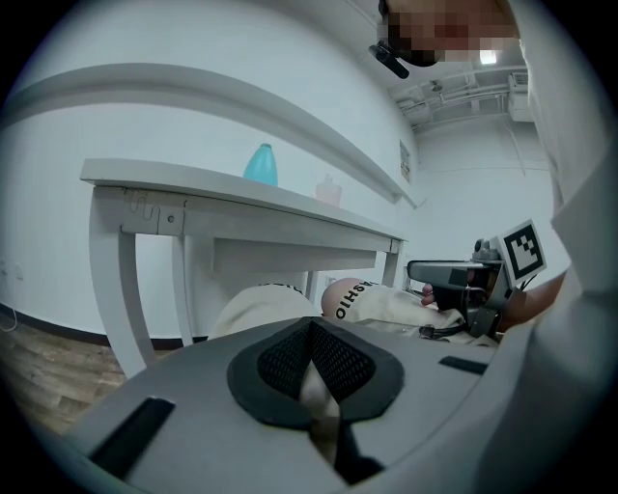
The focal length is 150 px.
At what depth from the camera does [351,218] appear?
0.280 metres

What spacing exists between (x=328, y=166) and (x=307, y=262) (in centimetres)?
98.9

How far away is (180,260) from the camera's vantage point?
0.516m

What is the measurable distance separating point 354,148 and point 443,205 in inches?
77.10

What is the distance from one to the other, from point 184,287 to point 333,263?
673mm

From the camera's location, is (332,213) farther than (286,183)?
No

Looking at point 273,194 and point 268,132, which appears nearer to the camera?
point 273,194

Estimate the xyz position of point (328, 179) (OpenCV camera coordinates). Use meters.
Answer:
(0.075, -0.285, 0.579)

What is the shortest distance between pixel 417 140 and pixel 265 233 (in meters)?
3.487

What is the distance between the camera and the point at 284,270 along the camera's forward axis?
0.303 meters

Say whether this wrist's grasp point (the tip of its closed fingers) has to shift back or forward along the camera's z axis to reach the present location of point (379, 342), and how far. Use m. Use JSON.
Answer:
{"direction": "back", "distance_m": 0.038}

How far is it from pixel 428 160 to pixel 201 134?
10.441ft

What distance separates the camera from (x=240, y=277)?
76.0cm

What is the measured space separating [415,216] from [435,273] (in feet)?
8.630

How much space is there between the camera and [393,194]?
5.801 ft

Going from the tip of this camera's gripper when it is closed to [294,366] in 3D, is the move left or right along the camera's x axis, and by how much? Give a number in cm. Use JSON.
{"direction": "left", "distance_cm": 1.9}

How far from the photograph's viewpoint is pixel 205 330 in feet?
2.152

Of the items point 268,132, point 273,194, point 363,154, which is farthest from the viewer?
point 363,154

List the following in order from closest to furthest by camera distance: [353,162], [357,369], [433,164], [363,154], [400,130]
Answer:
[357,369], [363,154], [353,162], [400,130], [433,164]

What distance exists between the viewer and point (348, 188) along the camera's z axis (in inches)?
47.26

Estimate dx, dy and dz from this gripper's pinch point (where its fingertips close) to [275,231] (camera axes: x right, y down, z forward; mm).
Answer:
(-63, -79, 113)

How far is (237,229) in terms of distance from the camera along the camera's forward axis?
0.187 m

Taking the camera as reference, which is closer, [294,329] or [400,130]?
[294,329]

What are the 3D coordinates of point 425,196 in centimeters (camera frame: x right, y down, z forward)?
(193.7, -87.0, 203.0)

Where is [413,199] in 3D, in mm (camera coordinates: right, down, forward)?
(1597, -753, 1938)

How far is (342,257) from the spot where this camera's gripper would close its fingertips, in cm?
30.4

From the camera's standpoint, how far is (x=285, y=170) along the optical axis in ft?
2.773
